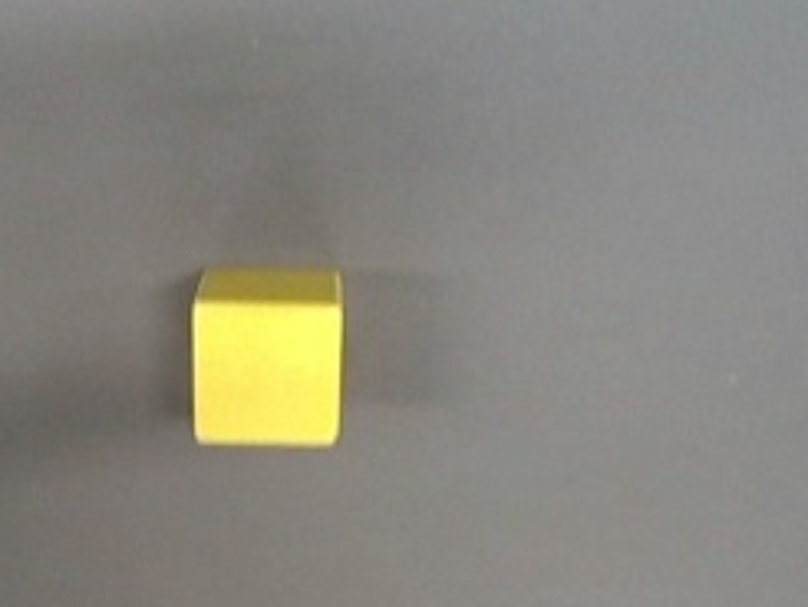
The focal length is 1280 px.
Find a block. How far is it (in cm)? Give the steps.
Pixel: (265, 354)
Edge pixels: (267, 268), (267, 447)
Span in pixels = 447 - 268 = 179 px
Actual span ~ 6.3 cm
Distance from the camera = focal length * actual span / span in pixels = 1280 * 6.3 / 179 = 45.1 cm
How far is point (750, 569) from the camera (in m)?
0.50
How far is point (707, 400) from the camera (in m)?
0.47
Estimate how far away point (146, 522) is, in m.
0.50
